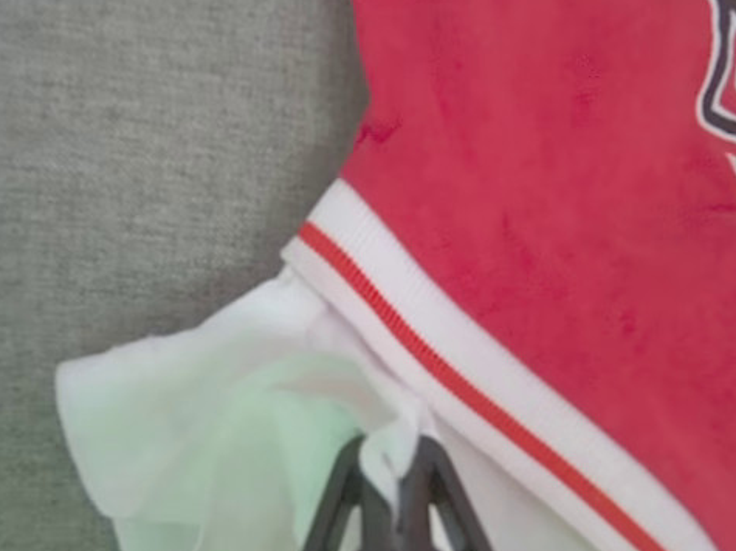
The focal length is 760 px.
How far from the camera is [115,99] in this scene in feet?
0.462

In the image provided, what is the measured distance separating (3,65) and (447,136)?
0.079 metres

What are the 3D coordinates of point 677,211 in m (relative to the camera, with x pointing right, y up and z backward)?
(0.066, 0.014, -0.161)

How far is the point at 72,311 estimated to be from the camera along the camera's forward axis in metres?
0.134

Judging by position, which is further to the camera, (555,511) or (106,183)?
(106,183)

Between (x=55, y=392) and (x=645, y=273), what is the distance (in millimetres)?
110

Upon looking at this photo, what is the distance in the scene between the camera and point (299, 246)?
0.421ft

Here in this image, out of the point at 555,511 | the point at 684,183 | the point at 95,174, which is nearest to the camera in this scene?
the point at 555,511

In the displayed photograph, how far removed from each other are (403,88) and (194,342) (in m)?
0.063

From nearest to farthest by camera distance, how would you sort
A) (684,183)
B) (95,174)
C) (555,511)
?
(555,511), (95,174), (684,183)

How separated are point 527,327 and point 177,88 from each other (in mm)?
78

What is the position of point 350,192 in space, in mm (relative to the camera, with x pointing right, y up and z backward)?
(-3, 14, -134)

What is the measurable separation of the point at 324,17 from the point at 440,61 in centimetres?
2.5

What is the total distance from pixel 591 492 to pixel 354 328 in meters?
0.045

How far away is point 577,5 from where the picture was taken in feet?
0.544

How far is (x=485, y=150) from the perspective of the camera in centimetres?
14.8

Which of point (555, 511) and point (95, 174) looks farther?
point (95, 174)

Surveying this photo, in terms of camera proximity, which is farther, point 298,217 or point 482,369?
point 298,217

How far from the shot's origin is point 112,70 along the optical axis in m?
0.141

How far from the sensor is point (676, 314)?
139 mm

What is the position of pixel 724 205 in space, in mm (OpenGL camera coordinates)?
(80, 16, -168)

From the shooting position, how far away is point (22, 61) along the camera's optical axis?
0.137 m

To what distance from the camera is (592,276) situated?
5.61 inches
